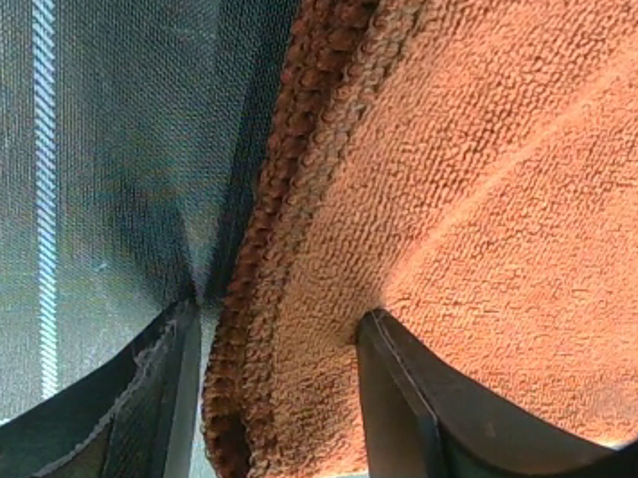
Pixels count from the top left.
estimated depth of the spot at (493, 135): 0.12 metres.
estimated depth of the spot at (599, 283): 0.16 metres.
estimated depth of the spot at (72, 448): 0.07 metres.
